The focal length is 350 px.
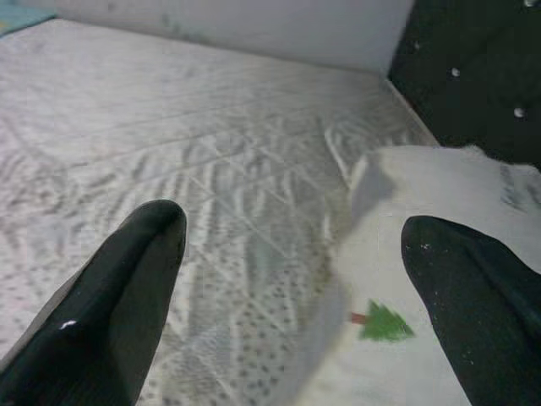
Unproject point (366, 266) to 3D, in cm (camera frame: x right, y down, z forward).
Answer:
(9.9, 6.9, 38.0)

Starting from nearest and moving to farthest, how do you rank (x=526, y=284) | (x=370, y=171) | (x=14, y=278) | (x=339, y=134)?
(x=526, y=284) < (x=14, y=278) < (x=370, y=171) < (x=339, y=134)

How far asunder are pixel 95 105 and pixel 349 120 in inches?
24.92

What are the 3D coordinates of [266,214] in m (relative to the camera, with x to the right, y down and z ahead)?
(-0.015, 0.017, 0.592)

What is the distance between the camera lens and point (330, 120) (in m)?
0.93

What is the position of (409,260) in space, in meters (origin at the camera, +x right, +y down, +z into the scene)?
(0.038, 0.016, 0.099)

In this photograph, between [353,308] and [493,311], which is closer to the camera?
[493,311]

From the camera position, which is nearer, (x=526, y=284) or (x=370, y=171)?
(x=526, y=284)

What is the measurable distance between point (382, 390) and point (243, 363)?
168mm

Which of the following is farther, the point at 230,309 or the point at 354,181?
the point at 354,181

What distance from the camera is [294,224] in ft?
1.93

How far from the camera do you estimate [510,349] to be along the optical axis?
6.0 centimetres

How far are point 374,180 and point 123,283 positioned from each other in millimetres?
504

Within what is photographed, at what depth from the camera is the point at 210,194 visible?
0.60m

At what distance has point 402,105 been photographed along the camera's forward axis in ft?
3.65

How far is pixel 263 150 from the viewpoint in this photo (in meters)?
0.75

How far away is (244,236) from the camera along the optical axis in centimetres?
54.2

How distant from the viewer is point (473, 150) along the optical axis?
2.004 feet

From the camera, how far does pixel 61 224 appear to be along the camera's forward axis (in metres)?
0.49

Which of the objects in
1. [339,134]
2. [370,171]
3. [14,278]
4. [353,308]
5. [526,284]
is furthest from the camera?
[339,134]

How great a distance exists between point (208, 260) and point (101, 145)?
0.34 meters

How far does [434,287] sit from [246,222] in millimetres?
489

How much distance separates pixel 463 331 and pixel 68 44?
3.967 ft
